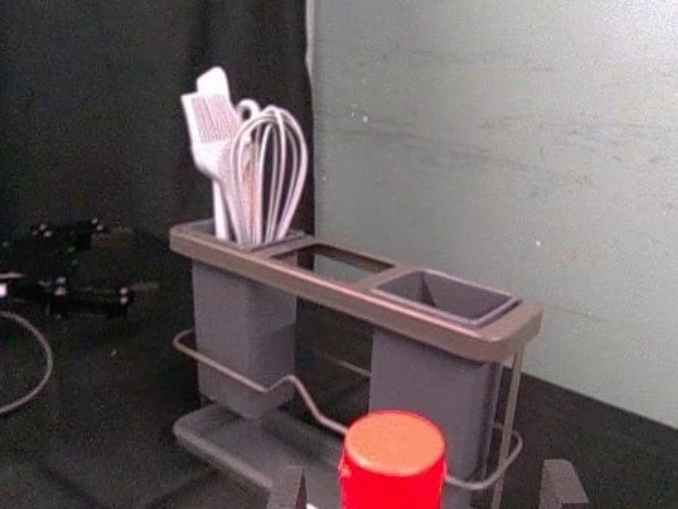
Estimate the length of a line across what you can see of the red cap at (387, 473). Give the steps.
Real size ≈ 2.9 cm
Opposite edges: (340, 473), (443, 473)
Size in the image = 443 - 340 = 103 px
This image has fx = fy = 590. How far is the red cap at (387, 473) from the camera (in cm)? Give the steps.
Depth = focal length * real size / size in the image = 590 * 2.9 / 103 = 16.6 cm
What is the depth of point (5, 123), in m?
0.77
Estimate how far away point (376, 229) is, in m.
1.01
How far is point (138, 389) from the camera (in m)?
0.49
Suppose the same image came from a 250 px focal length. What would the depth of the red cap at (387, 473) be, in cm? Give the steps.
Depth = focal length * real size / size in the image = 250 * 2.9 / 103 = 7.0 cm
